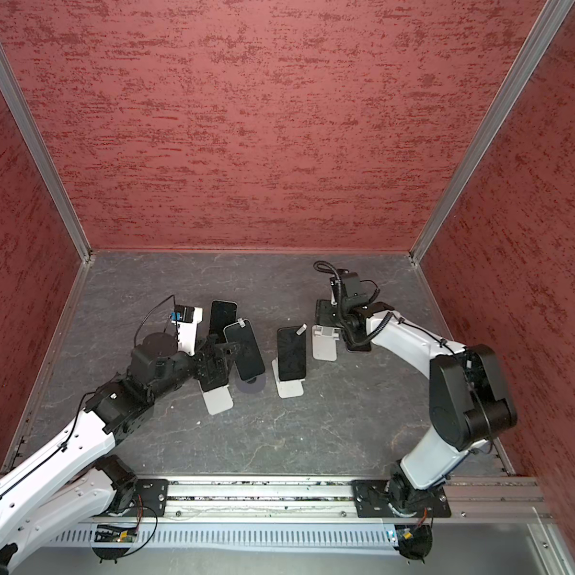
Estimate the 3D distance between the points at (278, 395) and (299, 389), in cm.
6.0
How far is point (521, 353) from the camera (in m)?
0.82
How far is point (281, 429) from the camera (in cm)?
85.4
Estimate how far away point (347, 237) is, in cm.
121.9
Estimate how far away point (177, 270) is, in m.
1.19
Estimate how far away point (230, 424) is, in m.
0.86
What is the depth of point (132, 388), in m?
0.57
